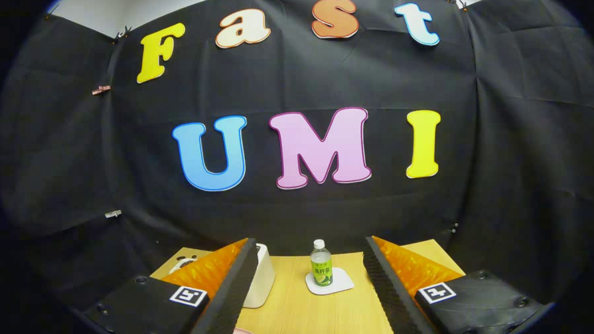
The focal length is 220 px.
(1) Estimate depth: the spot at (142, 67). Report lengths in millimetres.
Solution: 752 millimetres.
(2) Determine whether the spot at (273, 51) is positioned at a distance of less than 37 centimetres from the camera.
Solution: No.
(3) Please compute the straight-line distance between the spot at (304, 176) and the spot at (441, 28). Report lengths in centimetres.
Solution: 102.8 centimetres.
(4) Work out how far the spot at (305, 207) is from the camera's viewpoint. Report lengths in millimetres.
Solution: 802 millimetres.
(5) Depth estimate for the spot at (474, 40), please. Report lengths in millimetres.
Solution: 606 millimetres.
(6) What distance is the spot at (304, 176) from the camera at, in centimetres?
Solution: 77.6 centimetres.
